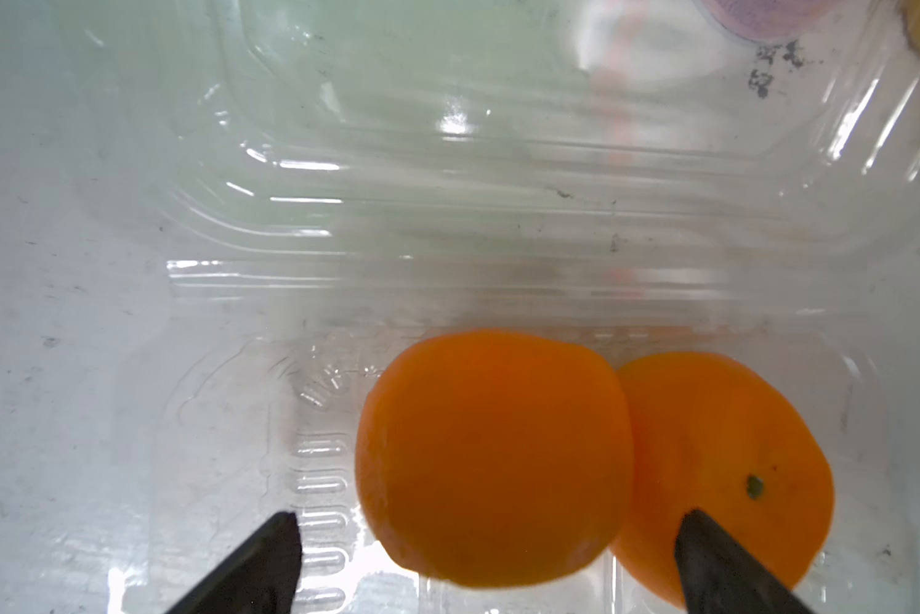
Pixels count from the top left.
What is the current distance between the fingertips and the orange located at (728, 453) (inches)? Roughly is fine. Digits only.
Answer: 3
